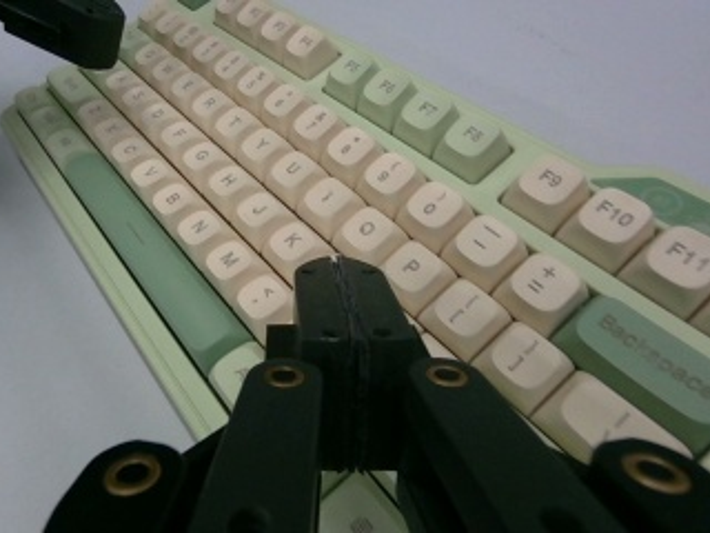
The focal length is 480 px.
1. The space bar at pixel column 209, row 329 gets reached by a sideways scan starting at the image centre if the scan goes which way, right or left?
Left
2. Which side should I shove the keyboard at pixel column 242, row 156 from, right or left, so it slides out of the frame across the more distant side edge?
Left
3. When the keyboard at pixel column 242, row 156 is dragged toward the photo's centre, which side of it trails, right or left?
Left
